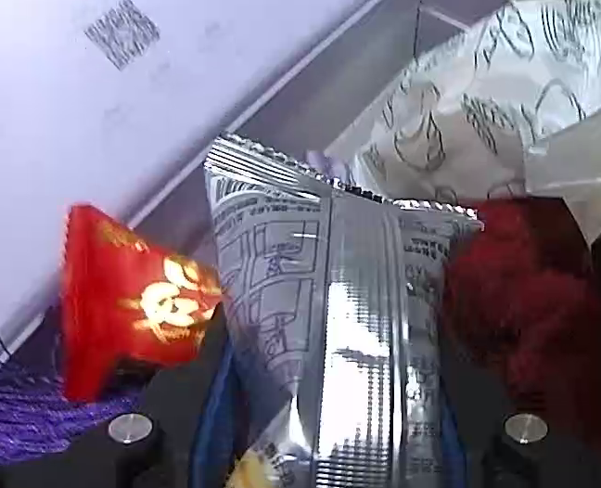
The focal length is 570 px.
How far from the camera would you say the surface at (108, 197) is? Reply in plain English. About 15.5 cm from the camera.
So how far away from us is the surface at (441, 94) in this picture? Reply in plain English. Roughly 16.2 cm from the viewpoint.
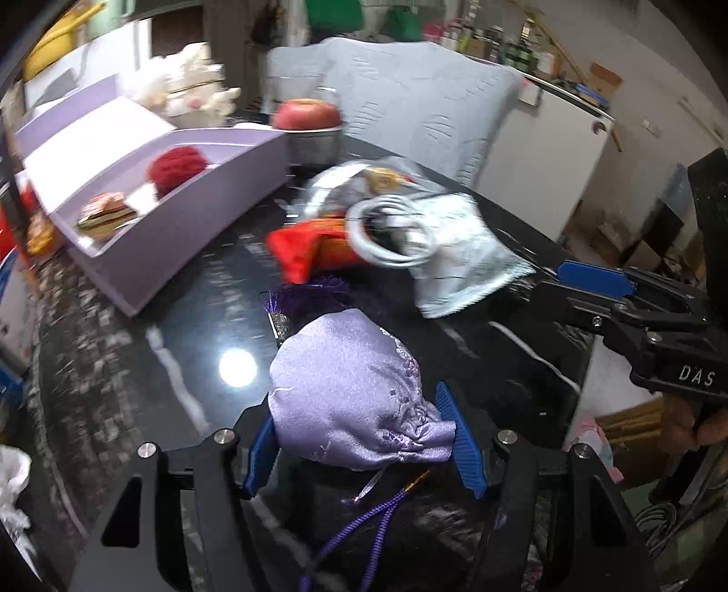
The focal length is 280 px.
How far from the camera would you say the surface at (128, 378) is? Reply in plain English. About 12.7 cm from the camera.
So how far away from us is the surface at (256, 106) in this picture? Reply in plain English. Roughly 191.1 cm from the viewpoint.
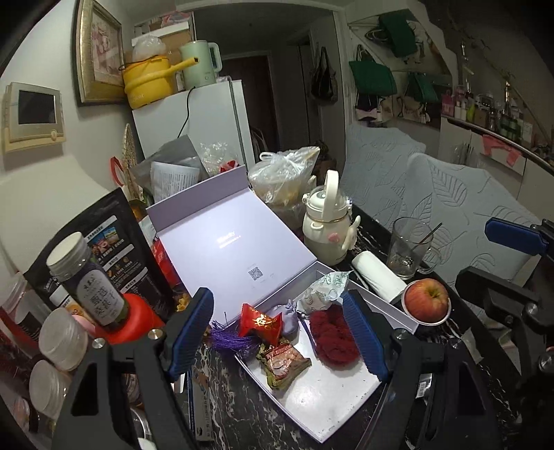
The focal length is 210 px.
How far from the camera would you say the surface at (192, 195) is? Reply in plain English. About 38.5 cm from the camera.
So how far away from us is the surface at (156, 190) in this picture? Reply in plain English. Roughly 48.0 cm from the viewpoint.
